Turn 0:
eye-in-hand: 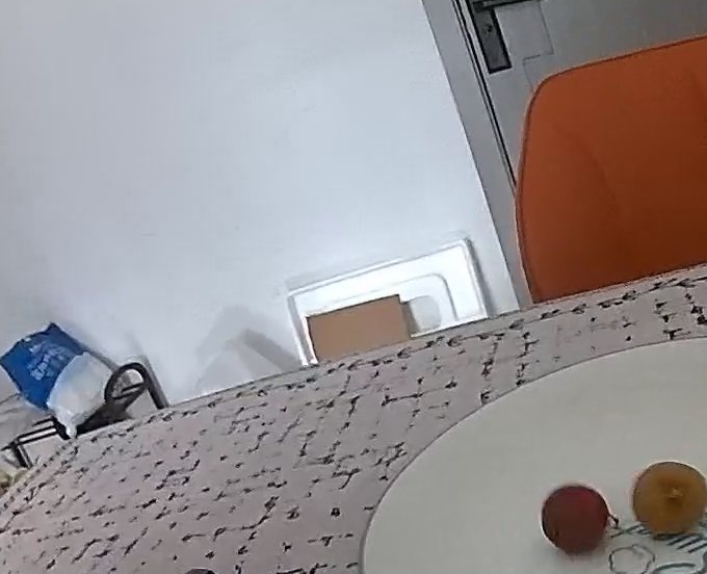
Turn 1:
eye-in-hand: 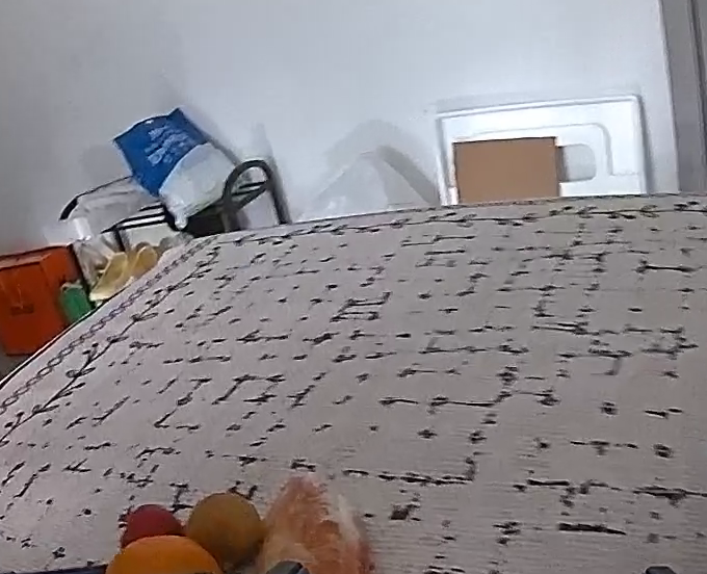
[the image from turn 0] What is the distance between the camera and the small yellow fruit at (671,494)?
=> 9.8 inches
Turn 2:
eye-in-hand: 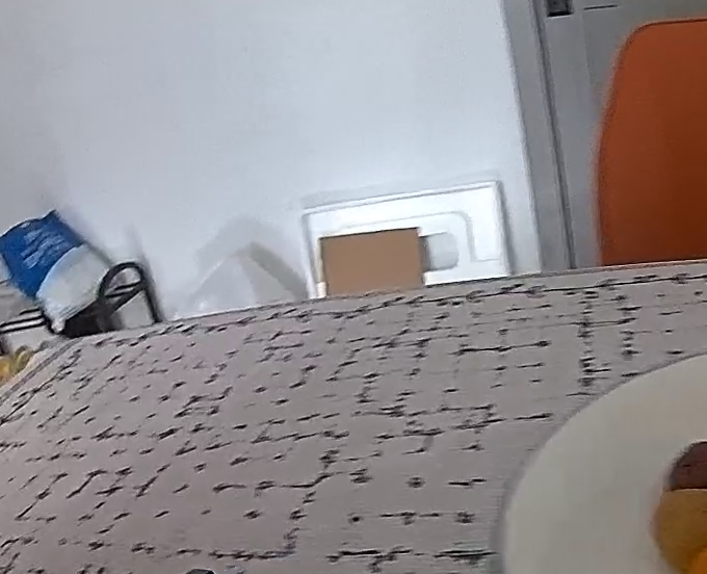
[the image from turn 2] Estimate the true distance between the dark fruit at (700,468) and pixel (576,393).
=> 4.4 inches
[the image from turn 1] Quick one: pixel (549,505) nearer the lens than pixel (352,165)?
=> yes
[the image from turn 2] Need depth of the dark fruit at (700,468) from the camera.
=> 8.9 inches
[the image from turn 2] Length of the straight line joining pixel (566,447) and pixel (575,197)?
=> 58.2 inches
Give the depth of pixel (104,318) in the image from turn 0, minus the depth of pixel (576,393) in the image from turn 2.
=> 68.6 inches
